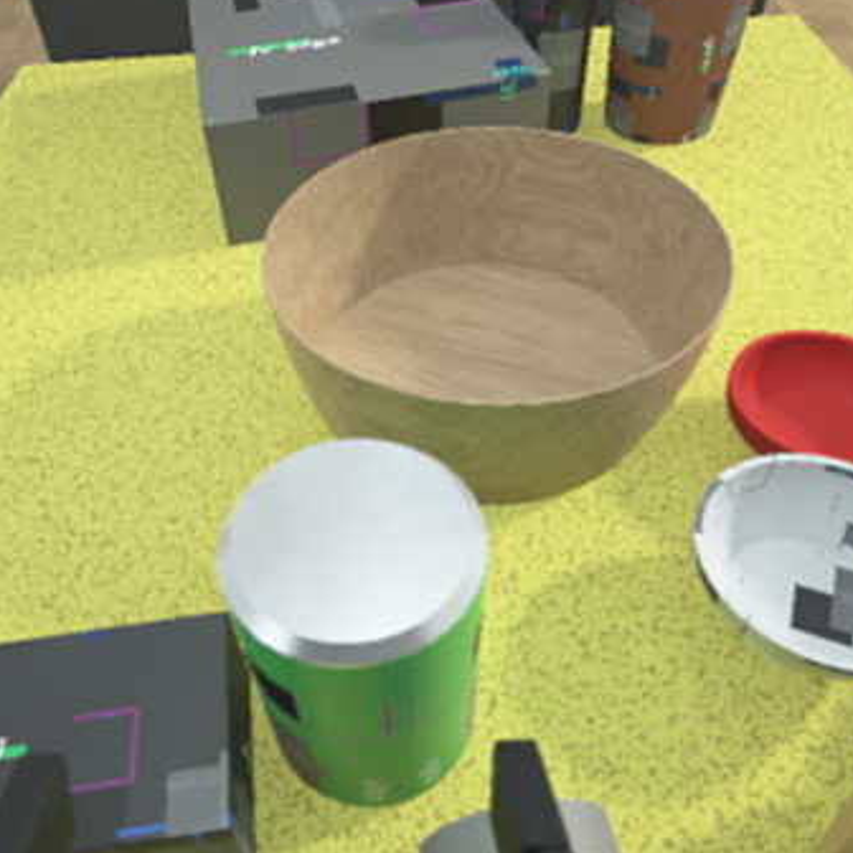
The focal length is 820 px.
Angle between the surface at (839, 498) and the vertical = 24°
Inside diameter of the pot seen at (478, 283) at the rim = 199 millimeters
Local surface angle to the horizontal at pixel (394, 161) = 86°
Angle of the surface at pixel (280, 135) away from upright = 0°
